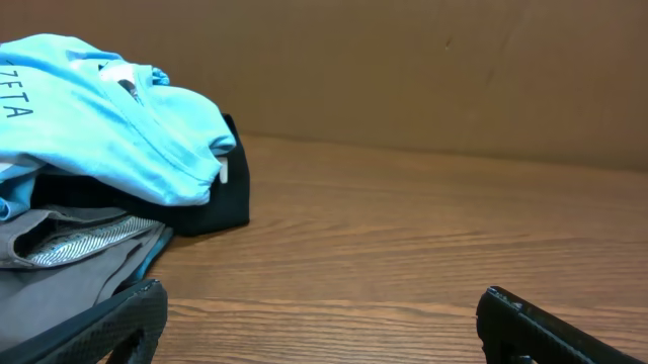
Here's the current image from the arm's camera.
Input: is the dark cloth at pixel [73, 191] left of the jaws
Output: Yes.
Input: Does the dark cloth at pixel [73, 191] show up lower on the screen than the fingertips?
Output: No.
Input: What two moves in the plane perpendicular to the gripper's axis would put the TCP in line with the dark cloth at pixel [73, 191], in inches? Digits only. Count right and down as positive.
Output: [-8.2, 2.1]
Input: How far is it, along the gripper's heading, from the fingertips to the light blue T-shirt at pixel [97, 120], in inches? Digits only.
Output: 7.3
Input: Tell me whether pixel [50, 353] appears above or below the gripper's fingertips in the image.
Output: Below.
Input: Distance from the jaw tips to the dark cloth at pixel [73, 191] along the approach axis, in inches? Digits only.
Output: 6.5
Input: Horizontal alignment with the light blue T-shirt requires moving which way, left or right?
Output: left
